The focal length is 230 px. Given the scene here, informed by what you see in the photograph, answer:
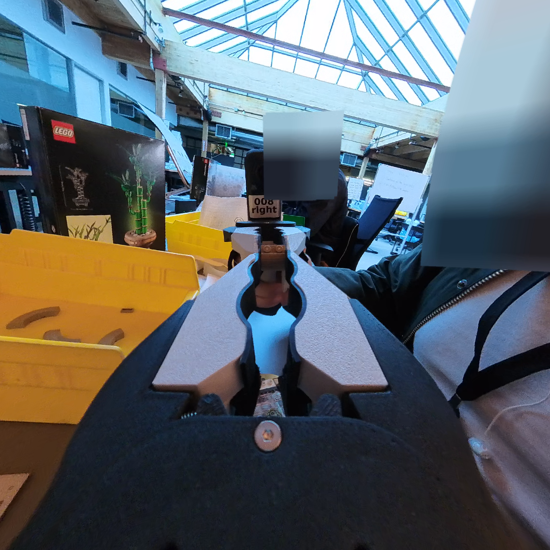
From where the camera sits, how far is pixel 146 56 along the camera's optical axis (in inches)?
195.69

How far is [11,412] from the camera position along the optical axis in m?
0.191

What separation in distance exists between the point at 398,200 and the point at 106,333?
1.290 m

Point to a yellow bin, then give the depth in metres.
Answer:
(98, 267), 0.345 metres

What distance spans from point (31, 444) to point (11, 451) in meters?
0.011

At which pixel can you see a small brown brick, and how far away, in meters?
(272, 256), 0.141 meters

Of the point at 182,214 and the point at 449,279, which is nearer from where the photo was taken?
the point at 449,279

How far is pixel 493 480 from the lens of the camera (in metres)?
0.199

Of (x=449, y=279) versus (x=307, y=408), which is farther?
(x=449, y=279)

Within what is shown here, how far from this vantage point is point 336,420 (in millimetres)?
53

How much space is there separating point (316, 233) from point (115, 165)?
944 millimetres

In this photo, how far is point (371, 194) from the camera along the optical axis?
12.068 ft

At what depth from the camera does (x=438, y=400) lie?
2.37 inches

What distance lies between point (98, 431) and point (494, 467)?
303 mm

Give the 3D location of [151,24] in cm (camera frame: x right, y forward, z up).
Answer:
(-240.2, 450.5, 488.5)

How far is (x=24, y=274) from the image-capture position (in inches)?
13.25

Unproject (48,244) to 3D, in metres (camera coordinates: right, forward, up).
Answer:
(-0.323, 0.328, 0.043)

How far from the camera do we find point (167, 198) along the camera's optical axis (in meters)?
1.327

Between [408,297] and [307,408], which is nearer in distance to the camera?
[307,408]
